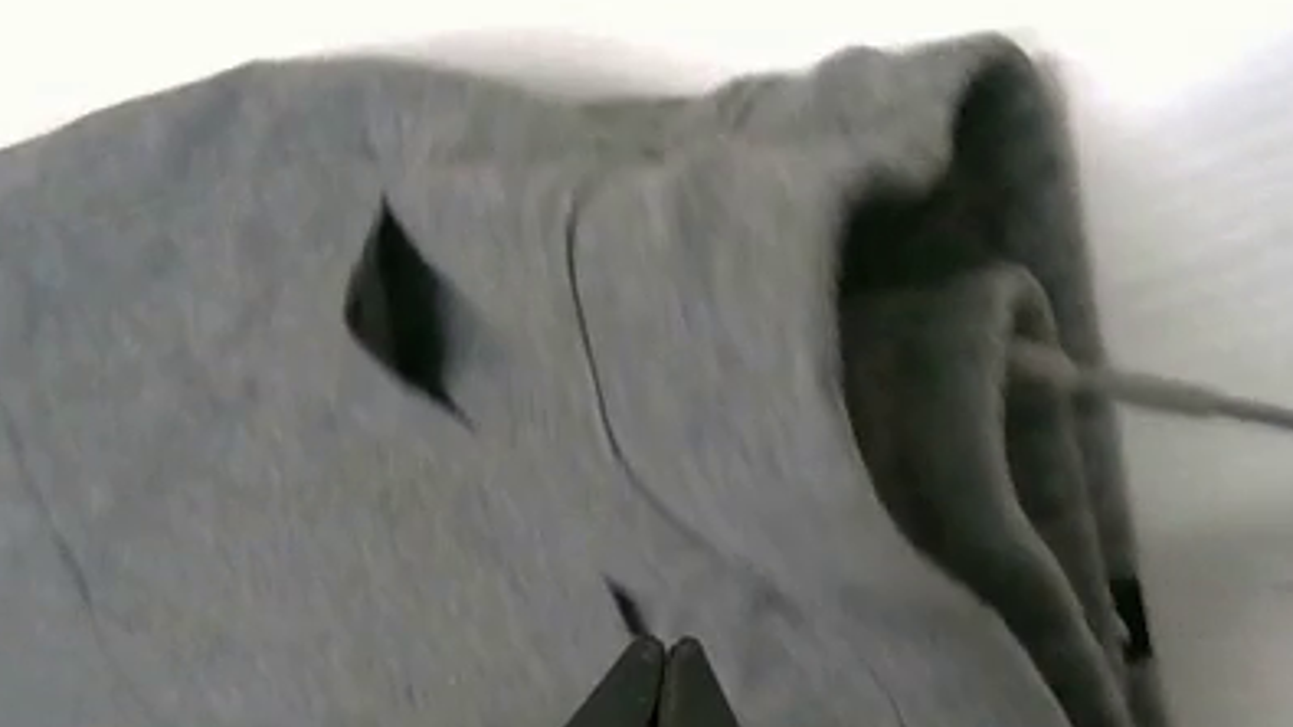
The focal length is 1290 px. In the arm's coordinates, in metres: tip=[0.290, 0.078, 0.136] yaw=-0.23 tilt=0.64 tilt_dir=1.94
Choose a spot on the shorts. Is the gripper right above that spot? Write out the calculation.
Shorts: at (224, 469)
Spot straight below the gripper: (826, 497)
Gap right in the picture ~ -0.164 m
Gap up in the picture ~ -0.032 m (as if seen from straight overhead; perspective puts the point's pixel above the landing spot)
Picture right, in the arm's axes = (cos(yaw), sin(yaw)) = (cos(-0.23), sin(-0.23)) = (0.974, -0.228)
Picture up, in the arm's axes = (-sin(yaw), cos(yaw)) = (0.228, 0.974)
Move = gap right * picture right + gap up * picture up = -0.164 * (0.974, -0.228) + (-0.032) * (0.228, 0.974) = (-0.167, 0.006) m
Target = tip + move = (0.290, 0.078) + (-0.167, 0.006) = (0.123, 0.084) m
Length of the move = sqrt((-0.167)**2 + 0.006**2) = 0.167 m
Lined up (within 0.02 m)? 0.167 >= 0.02, so no
